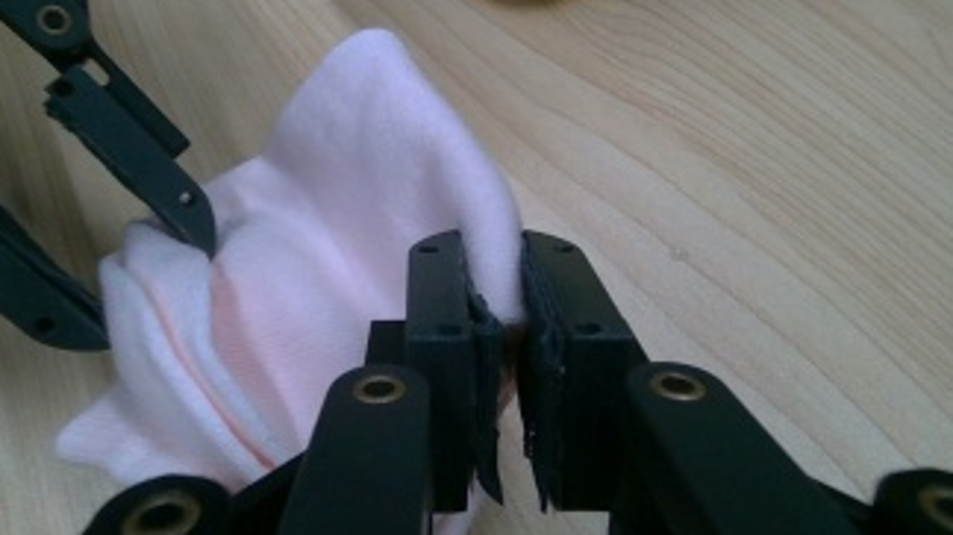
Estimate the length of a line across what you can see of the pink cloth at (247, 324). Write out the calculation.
True span ~ 7.8 cm
Edge pixels: (76, 460), (475, 145)
Span in pixels = sqrt((475 - 76)**2 + (460 - 145)**2) = 508 px
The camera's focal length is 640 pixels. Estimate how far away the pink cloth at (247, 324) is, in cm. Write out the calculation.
Depth = focal length * true span / span in pixels = 640 * 7.8 / 508 = 9.8 cm
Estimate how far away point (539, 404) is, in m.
0.080
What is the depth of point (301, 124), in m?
0.122
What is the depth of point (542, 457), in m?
0.078
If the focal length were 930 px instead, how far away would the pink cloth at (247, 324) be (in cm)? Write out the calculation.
Depth = focal length * true span / span in pixels = 930 * 7.8 / 508 = 14.3 cm
